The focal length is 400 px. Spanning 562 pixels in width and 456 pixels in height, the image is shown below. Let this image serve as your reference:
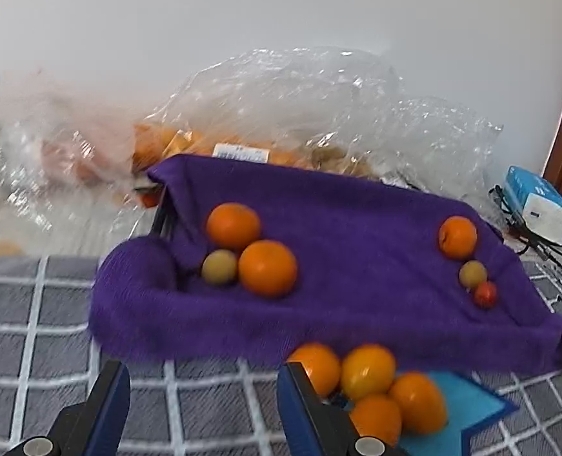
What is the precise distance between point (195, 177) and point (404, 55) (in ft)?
1.148

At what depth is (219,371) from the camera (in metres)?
0.209

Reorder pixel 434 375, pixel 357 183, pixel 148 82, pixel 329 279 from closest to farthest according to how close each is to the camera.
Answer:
pixel 434 375
pixel 329 279
pixel 357 183
pixel 148 82

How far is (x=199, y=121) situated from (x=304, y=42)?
176mm

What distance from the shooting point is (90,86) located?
0.423 m

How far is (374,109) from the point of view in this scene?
0.473 m

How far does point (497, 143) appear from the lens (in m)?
0.605

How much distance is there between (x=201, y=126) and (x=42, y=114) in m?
0.168

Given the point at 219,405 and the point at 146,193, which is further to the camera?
the point at 146,193

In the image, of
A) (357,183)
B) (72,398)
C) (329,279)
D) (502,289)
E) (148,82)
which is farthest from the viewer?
(148,82)

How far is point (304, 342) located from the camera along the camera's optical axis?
21.4cm

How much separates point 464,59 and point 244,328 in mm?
534

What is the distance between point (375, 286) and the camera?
304 mm

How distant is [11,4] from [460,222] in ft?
1.808

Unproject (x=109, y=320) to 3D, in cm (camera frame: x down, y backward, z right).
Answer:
(4.9, -19.5, -9.1)

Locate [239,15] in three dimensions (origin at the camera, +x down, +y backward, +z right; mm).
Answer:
(-256, -428, -39)

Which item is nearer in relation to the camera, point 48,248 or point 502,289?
point 48,248

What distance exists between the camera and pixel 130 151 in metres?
0.326

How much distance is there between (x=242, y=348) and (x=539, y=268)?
1.277 feet

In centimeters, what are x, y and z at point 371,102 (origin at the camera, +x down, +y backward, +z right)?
(-15.8, -47.7, 11.9)

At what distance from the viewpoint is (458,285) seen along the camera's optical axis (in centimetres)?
33.4

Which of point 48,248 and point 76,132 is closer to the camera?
point 48,248

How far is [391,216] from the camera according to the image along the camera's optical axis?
1.325 feet
